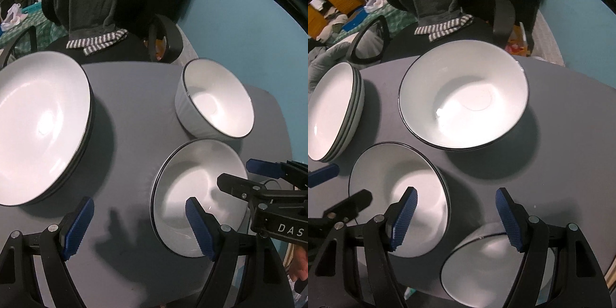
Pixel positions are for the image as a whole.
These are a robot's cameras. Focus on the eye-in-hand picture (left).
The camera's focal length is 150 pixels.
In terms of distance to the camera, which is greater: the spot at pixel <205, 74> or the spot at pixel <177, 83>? The spot at pixel <177, 83>.
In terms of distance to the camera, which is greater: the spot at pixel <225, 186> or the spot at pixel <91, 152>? The spot at pixel <91, 152>.
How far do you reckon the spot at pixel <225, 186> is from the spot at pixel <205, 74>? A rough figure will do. 15 centimeters.
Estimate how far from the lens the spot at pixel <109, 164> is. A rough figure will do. 16 centimeters.
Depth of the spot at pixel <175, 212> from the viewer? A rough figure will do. 16 centimeters.
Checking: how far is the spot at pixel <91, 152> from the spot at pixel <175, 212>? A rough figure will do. 12 centimeters.
